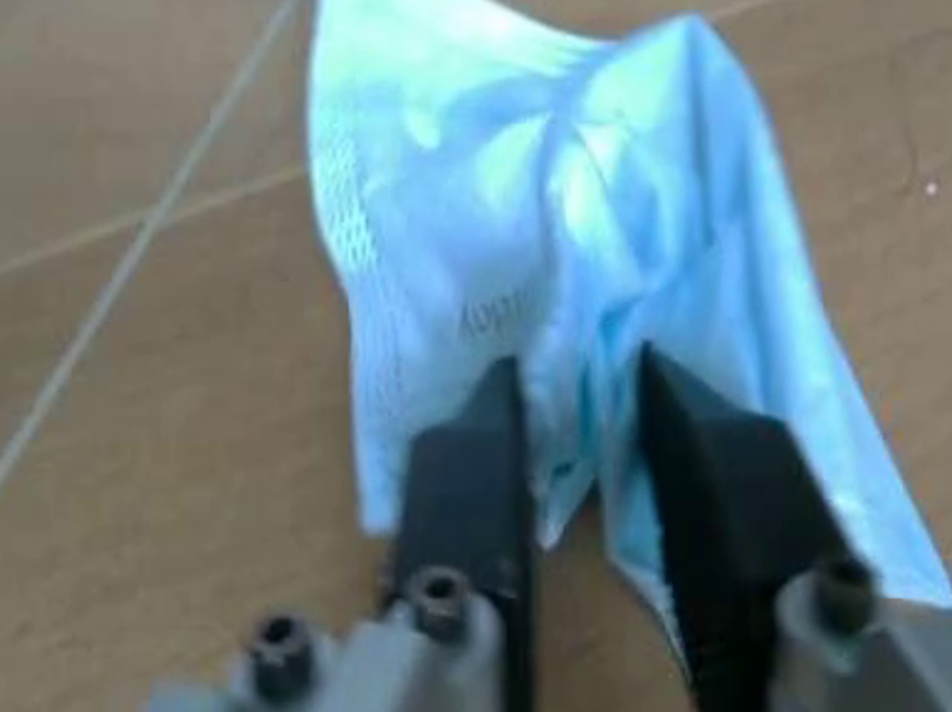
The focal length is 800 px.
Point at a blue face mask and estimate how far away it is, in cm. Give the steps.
Pixel: (542, 196)
Opposite edges: (348, 310), (803, 242)
Apparent size = √((803 − 348)² + (310 − 242)²) = 460 px
True size ≈ 7.9 cm
Distance from the camera = focal length × true size / apparent size = 800 × 7.9 / 460 = 13.7 cm
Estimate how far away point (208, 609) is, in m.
0.14
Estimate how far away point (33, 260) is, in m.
0.16
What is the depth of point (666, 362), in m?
0.12
